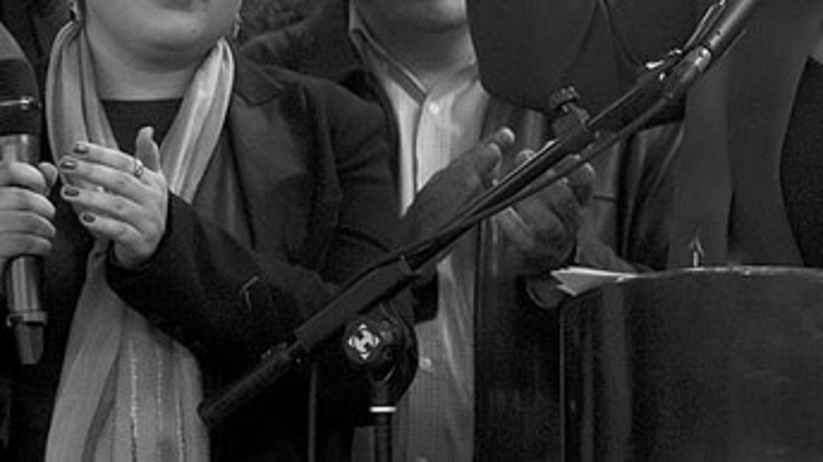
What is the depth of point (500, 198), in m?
3.986
